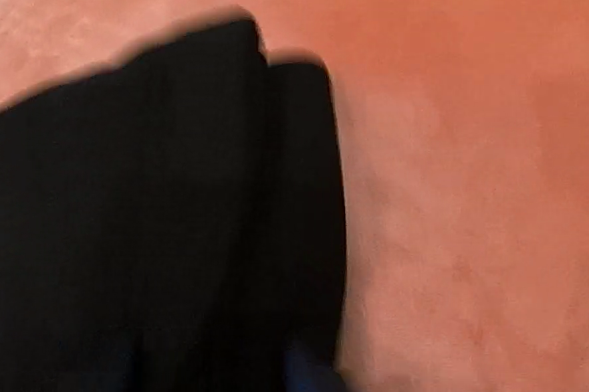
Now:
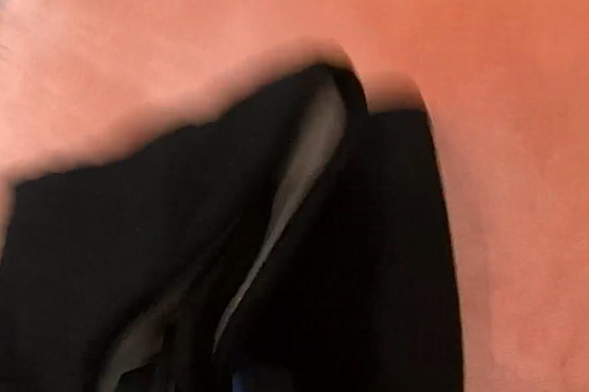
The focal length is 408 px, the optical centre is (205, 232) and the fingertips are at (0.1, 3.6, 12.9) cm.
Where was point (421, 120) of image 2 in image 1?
[323, 91]
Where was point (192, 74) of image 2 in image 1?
[107, 47]
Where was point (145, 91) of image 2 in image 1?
[61, 64]
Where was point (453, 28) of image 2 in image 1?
[367, 11]
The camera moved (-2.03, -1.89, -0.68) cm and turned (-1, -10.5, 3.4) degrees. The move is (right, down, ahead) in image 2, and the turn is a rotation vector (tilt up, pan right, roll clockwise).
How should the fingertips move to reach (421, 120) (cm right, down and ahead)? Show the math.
Match in image 1: (323, 91)
Lens distortion: noticeable, but triangulation still works here
With the camera's turn undone = (323, 91) rotated by (1, 10.5, -3.4) degrees = (401, 63)
Shift in y = 63 - 120 = -57 px
Pixels from centre = 63 - 232 = -169 px
Depth = (focal length × move down - pixels from centre × move ahead) / shift = (408 × (-1.89) - (-169) × (-0.68)) / (-57) = (-771.12 - 114.92) / (-57) = -886.04 / (-57) = 15.5 cm
Right of the camera ≈ 9.4 cm
Down from the camera ≈ -4.9 cm
Offset = (right, down, depth) - fingertips = (9.4, -4.9, 15.5) - (0.1, 3.6, 12.9) = (9.3, -8.5, 2.6) cm
Between the fingers? no
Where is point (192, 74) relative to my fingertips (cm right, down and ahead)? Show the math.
Match in image 1: (107, 47)
Lens distortion: too large to triangulate
Estimated depth ≈ 27.3 cm
Right of the camera ≈ -0.9 cm
Down from the camera ≈ -11.2 cm
Offset = (right, down, depth) - fingertips = (-0.9, -11.2, 27.3) - (0.1, 3.6, 12.9) = (-1.0, -14.8, 14.4) cm
Between the fingers? no
